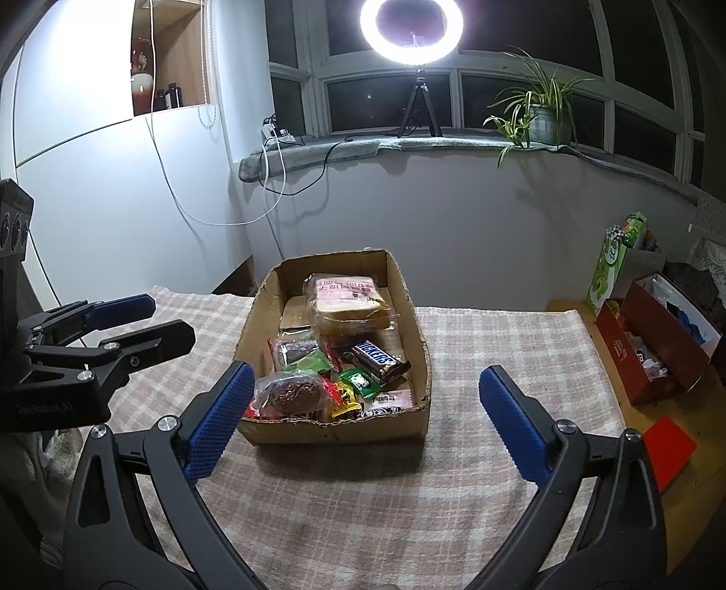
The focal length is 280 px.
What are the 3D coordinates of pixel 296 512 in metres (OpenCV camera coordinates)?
(-0.053, 0.175, 0.159)

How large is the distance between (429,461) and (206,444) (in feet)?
0.623

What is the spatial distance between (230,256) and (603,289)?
1.093m

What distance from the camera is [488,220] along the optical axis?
0.635m

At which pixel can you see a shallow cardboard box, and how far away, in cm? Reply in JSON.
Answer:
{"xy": [336, 427], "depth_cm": 17.5}

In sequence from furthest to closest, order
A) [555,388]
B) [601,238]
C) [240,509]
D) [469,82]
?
[469,82], [601,238], [555,388], [240,509]

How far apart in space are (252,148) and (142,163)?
16.80 inches

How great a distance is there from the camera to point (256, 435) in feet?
0.617

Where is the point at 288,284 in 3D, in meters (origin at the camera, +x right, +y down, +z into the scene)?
(-0.110, -0.003, 0.396)

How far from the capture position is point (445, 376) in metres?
0.268

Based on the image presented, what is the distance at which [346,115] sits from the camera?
1.248 metres

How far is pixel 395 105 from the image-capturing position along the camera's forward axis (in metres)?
1.171

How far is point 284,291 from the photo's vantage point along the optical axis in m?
0.393

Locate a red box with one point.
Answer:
(657,336)

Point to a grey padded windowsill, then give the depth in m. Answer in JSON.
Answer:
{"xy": [317, 151], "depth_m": 0.642}

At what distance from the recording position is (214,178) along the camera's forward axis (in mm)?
660

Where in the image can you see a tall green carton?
[612,263]

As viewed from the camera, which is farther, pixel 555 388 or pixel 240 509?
pixel 555 388

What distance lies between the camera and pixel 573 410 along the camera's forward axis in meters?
0.196

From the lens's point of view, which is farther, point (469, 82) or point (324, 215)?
point (469, 82)

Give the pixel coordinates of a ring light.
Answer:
(412, 30)

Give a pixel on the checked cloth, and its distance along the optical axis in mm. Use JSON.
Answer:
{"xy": [477, 363], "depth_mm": 274}

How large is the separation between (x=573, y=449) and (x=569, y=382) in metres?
0.243
